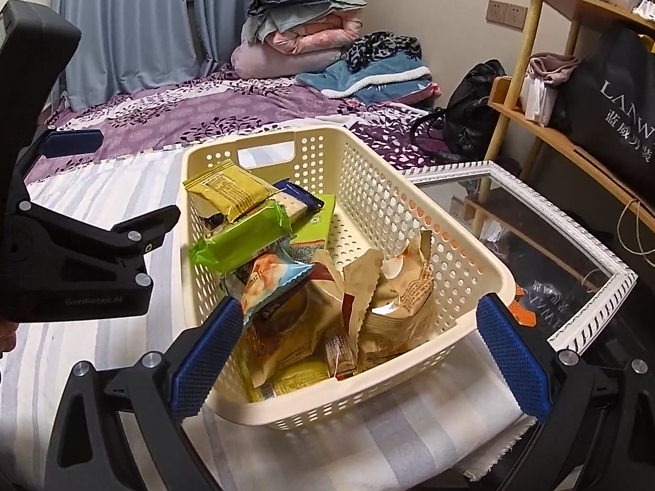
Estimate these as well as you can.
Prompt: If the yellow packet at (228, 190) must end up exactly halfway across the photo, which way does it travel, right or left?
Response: right

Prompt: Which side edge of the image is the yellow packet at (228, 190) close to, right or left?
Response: left

